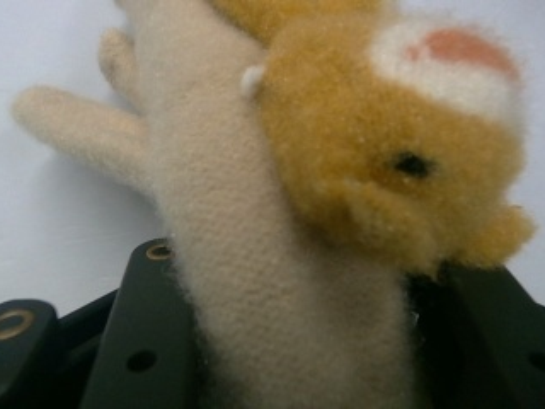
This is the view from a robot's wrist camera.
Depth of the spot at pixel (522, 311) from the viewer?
6.3 cm
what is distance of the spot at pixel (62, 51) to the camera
13.4 cm
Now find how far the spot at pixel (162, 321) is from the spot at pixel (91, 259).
6.4 cm
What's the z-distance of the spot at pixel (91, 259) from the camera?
11.4 cm
